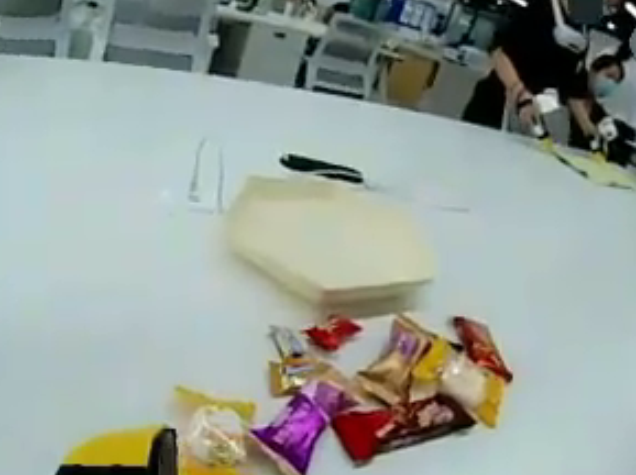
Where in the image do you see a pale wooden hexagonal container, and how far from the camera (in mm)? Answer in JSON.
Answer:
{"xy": [333, 245], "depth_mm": 479}

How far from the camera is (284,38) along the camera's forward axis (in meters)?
2.73

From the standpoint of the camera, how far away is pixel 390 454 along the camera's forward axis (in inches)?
10.65

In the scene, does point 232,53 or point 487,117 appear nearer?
point 487,117

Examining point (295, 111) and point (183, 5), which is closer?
point (295, 111)

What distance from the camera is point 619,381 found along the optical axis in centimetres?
37.6

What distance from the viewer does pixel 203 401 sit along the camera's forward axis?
10.07 inches

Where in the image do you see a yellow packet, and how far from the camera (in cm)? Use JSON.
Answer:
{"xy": [214, 449], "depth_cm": 22.8}

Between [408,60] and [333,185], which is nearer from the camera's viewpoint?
[333,185]

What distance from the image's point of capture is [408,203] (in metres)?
0.65

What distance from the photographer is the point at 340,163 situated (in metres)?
0.71

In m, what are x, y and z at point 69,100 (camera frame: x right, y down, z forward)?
(-0.411, -0.205, 0.650)

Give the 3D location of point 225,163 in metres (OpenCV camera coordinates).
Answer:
(-0.123, -0.093, 0.598)

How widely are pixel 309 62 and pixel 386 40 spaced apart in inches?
26.96

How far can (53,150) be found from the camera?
19.54 inches

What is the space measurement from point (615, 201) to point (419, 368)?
3.481 feet

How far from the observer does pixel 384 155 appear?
2.680ft

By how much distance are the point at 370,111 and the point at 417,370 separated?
0.89m

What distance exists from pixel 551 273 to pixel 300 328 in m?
0.38
